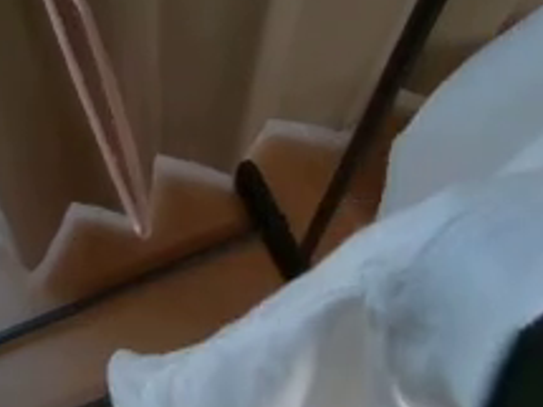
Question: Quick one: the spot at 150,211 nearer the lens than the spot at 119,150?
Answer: No.

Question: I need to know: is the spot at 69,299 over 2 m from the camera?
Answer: No.

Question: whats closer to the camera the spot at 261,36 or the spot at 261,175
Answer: spot at 261,36

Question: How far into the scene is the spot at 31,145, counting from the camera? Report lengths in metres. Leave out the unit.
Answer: 1.06

